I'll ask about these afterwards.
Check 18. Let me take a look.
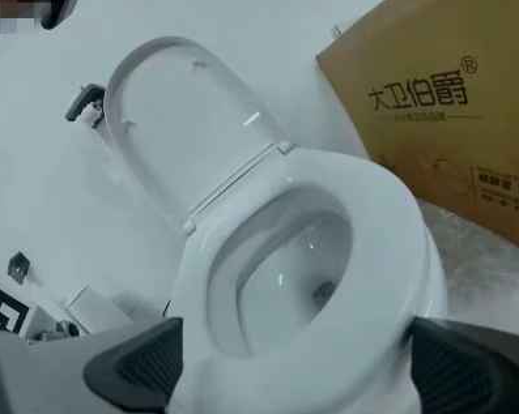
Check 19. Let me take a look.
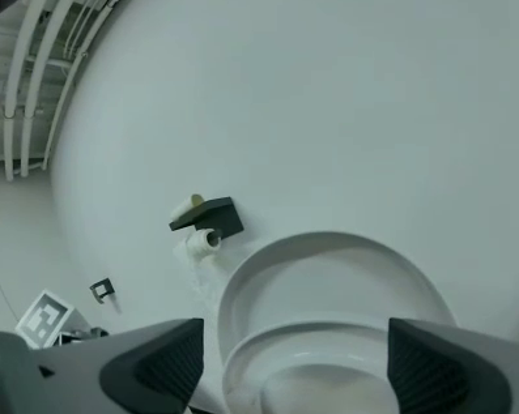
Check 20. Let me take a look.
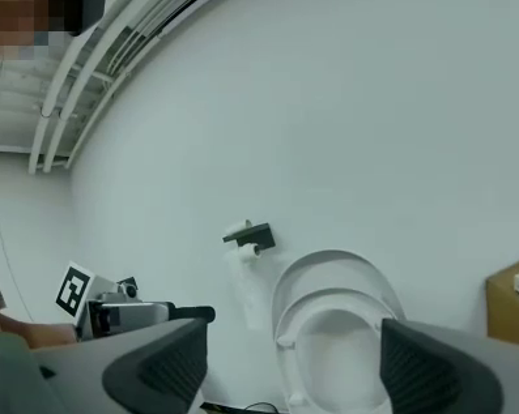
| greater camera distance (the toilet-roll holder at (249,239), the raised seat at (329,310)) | the toilet-roll holder |
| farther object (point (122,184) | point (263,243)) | point (122,184) |
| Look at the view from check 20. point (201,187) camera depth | 36.6 inches |
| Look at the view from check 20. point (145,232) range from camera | 45.2 inches |
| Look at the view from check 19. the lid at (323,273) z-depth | 9.6 inches |
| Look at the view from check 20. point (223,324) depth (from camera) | 34.9 inches |
